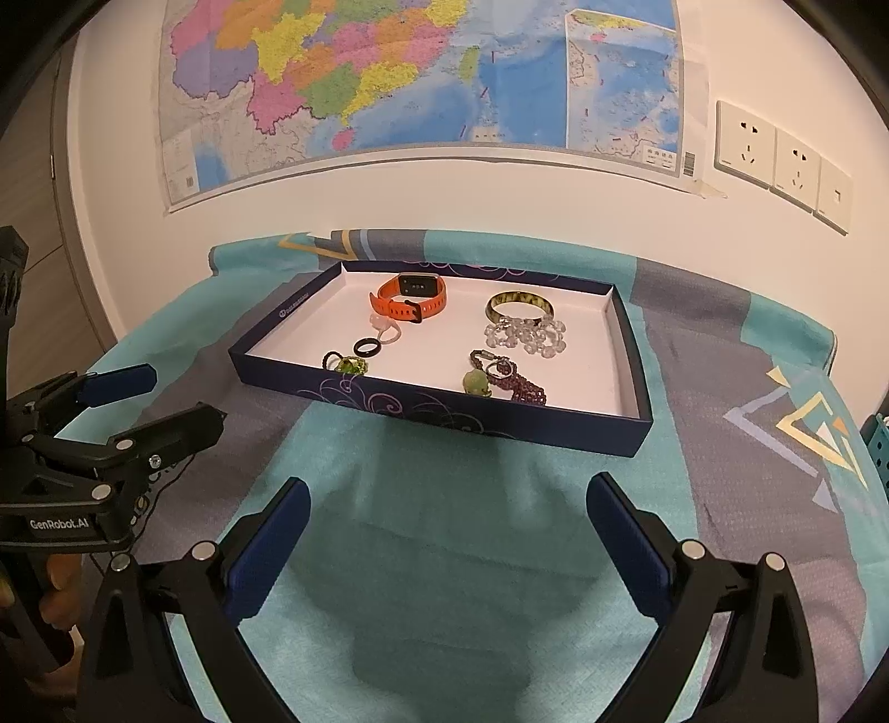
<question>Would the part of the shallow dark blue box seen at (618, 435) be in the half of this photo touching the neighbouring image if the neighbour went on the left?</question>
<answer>no</answer>
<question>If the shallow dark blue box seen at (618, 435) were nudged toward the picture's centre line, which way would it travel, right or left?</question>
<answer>left</answer>
